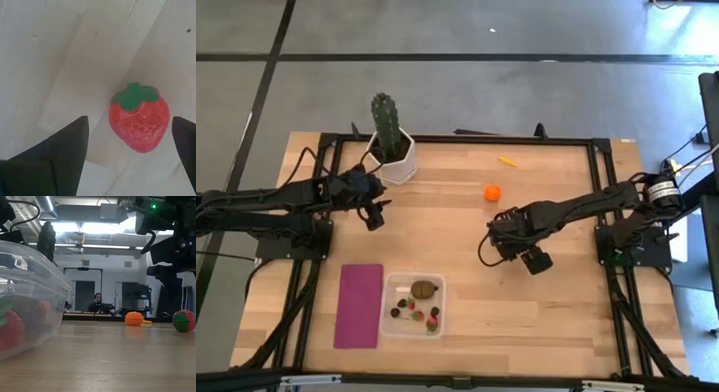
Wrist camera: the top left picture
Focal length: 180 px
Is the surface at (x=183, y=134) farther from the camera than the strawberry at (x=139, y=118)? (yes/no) No.
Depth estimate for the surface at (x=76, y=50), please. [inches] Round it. 5 in.
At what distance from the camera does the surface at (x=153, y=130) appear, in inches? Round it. 4 in.
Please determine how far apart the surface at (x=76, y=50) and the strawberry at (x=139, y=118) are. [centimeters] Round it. 7 cm.
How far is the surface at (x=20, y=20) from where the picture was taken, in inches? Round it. 5 in.
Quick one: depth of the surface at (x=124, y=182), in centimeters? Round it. 18 cm.
